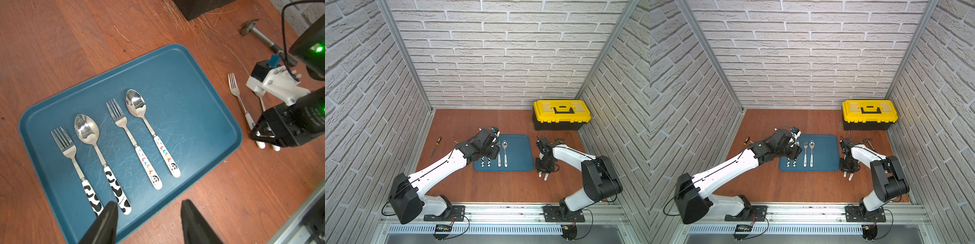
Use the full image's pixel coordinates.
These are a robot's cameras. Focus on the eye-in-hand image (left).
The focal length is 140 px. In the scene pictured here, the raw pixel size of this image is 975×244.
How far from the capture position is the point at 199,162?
28.5 cm

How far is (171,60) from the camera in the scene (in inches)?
13.02

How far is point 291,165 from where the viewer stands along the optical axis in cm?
33.3

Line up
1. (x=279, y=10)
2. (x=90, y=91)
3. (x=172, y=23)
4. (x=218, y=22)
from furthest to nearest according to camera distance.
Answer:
(x=279, y=10), (x=218, y=22), (x=172, y=23), (x=90, y=91)

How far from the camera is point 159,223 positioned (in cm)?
24.5

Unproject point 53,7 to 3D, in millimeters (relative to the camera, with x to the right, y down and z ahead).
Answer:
(-253, -248, 305)

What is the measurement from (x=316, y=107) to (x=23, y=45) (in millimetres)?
533

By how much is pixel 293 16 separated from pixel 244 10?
17.5 centimetres

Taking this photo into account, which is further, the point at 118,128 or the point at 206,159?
the point at 206,159

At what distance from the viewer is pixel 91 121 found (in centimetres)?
23.9

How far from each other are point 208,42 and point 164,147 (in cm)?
28.4

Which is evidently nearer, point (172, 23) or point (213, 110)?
point (213, 110)

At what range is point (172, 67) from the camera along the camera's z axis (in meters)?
0.325

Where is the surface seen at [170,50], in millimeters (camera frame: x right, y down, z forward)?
(19, -160, 337)

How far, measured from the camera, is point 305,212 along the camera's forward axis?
0.311 metres

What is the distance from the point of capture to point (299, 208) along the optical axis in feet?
1.024

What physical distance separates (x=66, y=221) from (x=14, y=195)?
0.094m

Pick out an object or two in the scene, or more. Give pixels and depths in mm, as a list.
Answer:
- cow-pattern fork (67, 146): 235 mm
- cartoon fork (119, 118): 265 mm
- cartoon spoon (137, 103): 266 mm
- cow-pattern spoon (86, 129): 233 mm
- hammer (256, 30): 407 mm
